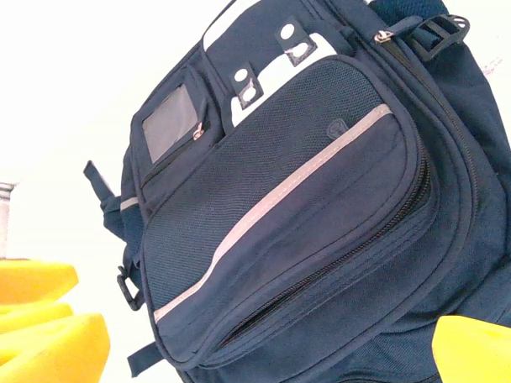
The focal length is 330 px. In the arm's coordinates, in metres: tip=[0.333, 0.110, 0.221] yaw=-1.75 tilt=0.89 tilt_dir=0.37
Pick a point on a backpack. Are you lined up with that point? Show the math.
Backpack: at (328, 197)
Where the gripper would land if lowered straight down: (371, 309)
Error right in the picture ≈ -0.016 m
Error up in the picture ≈ 0.060 m
Picture right, in the arm's axes = (cos(yaw), sin(yaw)) = (cos(-1.75), sin(-1.75)) = (-0.178, -0.984)
Picture up, in the arm's axes = (-sin(yaw), cos(yaw)) = (0.984, -0.178)
Move = error right · picture right + error up · picture up = -0.016 · (-0.178, -0.984) + 0.060 · (0.984, -0.178) = (0.062, 0.005) m
New position = tip + move = (0.333, 0.110) + (0.062, 0.005) = (0.395, 0.115) m
Distance to move = √(0.062² + 0.005²) = 0.062 m
Lined up (within 0.02 m)? 0.062 ≥ 0.02, so no
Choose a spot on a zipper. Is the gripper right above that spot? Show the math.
Zipper: at (421, 191)
Where the gripper would land if lowered straight down: (371, 309)
Error right in the picture ≈ 0.031 m
Error up in the picture ≈ 0.057 m
Picture right, in the arm's axes = (cos(yaw), sin(yaw)) = (cos(-1.75), sin(-1.75)) = (-0.178, -0.984)
Picture up, in the arm's axes = (-sin(yaw), cos(yaw)) = (0.984, -0.178)
Move = error right · picture right + error up · picture up = 0.031 · (-0.178, -0.984) + 0.057 · (0.984, -0.178) = (0.051, -0.041) m
New position = tip + move = (0.333, 0.110) + (0.051, -0.041) = (0.384, 0.069) m
Distance to move = √(0.051² + (-0.041)²) = 0.065 m
Lined up (within 0.02 m)? 0.065 ≥ 0.02, so no
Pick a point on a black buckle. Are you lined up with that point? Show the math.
Black buckle: at (445, 29)
Where the gripper would land if lowered straight down: (371, 309)
Error right in the picture ≈ 0.055 m
Error up in the picture ≈ 0.178 m
Picture right, in the arm's axes = (cos(yaw), sin(yaw)) = (cos(-1.75), sin(-1.75)) = (-0.178, -0.984)
Picture up, in the arm's axes = (-sin(yaw), cos(yaw)) = (0.984, -0.178)
Move = error right · picture right + error up · picture up = 0.055 · (-0.178, -0.984) + 0.178 · (0.984, -0.178) = (0.165, -0.086) m
New position = tip + move = (0.333, 0.110) + (0.165, -0.086) = (0.498, 0.024) m
Distance to move = √(0.165² + (-0.086)²) = 0.186 m
Lined up (within 0.02 m)? 0.186 ≥ 0.02, so no
